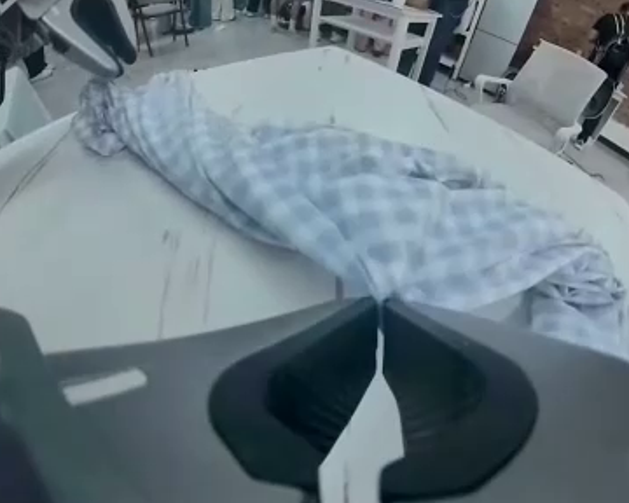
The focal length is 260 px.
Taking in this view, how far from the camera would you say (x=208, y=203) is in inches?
8.76

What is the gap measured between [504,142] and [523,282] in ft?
0.993

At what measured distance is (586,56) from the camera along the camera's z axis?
140.3 centimetres

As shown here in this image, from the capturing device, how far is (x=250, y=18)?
310.5cm

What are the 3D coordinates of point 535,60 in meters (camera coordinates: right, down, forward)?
(1.203, -1.008, 0.853)

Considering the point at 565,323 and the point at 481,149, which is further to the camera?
the point at 481,149

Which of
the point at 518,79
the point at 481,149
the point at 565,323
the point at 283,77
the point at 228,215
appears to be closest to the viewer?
the point at 565,323

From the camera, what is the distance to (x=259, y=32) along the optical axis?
8.844 feet

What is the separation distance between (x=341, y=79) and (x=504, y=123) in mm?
1127

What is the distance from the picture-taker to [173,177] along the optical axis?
233 millimetres

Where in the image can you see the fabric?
[343,194]

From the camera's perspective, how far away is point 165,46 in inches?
89.17

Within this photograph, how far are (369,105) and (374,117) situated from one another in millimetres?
37

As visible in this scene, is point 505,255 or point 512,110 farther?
point 512,110

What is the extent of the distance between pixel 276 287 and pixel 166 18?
3856 millimetres

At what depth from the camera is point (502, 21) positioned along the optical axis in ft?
5.093

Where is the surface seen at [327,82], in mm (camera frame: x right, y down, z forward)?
(10, -271, 374)

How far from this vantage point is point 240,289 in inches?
7.64

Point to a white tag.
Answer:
(355, 467)
